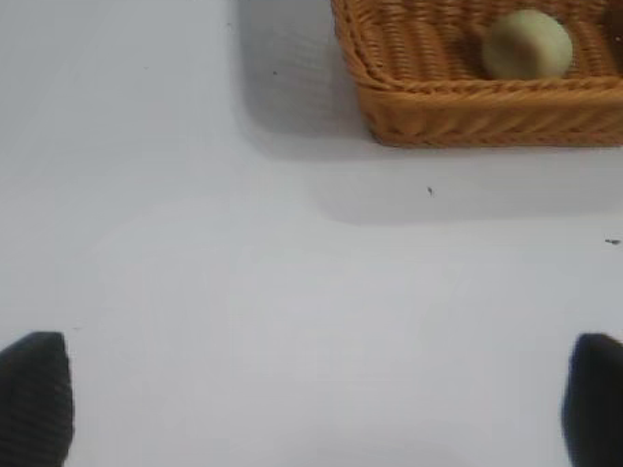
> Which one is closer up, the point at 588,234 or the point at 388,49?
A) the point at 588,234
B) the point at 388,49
A
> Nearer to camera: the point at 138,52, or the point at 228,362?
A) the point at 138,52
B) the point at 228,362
B
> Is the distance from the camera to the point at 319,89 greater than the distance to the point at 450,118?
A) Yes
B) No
A
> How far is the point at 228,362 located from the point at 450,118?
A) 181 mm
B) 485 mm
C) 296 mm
A
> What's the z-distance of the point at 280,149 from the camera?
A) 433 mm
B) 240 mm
A
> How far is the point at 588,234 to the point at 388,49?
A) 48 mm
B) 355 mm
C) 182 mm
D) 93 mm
C
